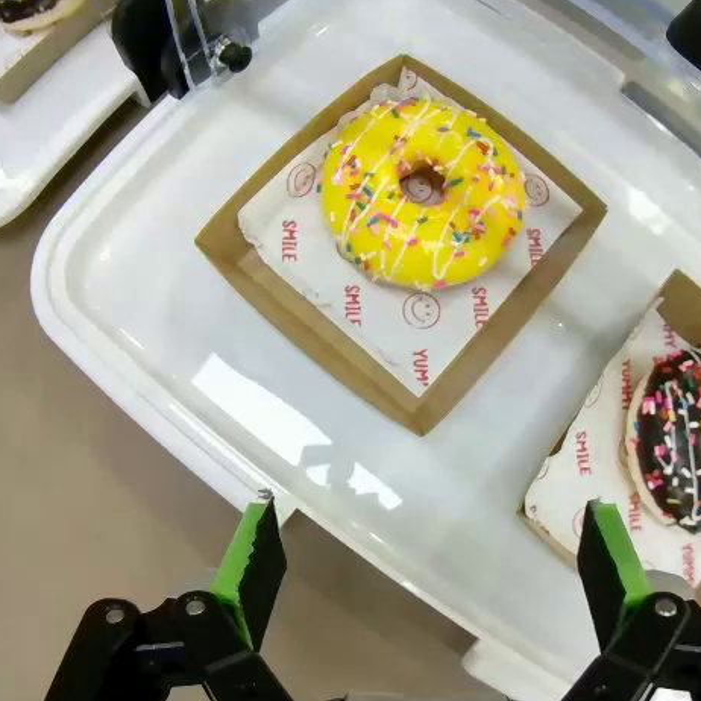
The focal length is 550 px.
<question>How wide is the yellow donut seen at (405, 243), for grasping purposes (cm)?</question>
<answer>9 cm.</answer>
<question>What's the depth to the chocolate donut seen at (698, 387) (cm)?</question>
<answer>22 cm.</answer>
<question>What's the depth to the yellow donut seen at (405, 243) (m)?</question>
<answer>0.22 m.</answer>
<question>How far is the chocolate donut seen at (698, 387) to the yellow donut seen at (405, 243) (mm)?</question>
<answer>145 mm.</answer>
